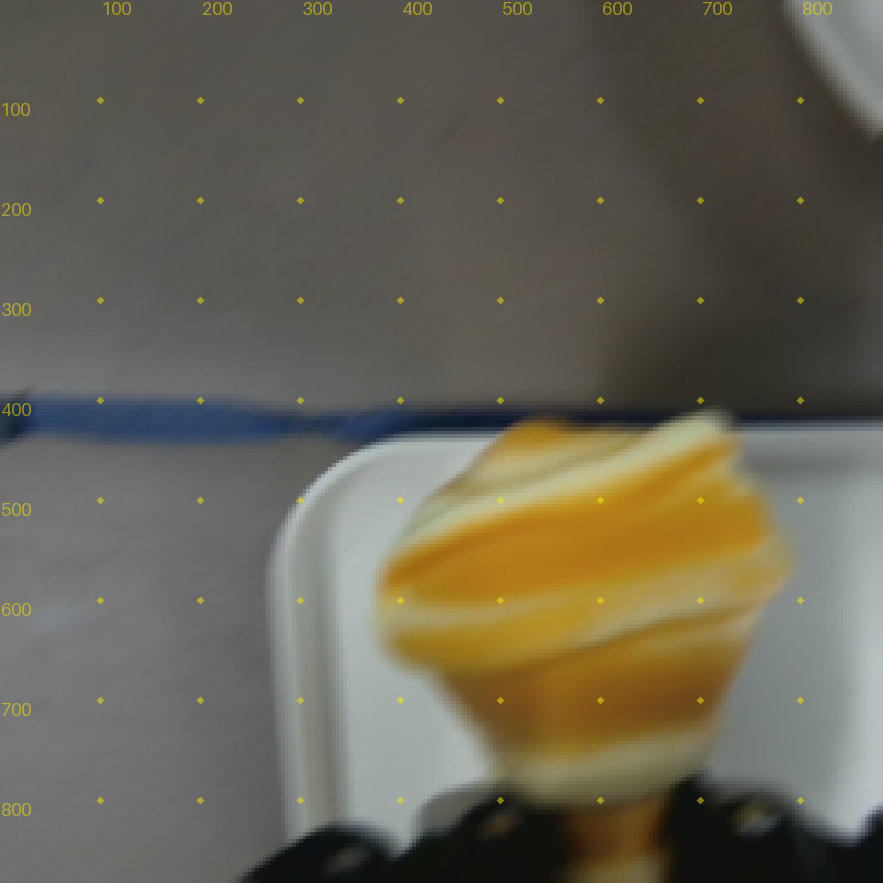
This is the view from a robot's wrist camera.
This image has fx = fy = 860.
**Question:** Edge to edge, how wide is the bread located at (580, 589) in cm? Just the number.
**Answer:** 5.6

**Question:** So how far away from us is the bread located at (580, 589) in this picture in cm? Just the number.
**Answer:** 11.9

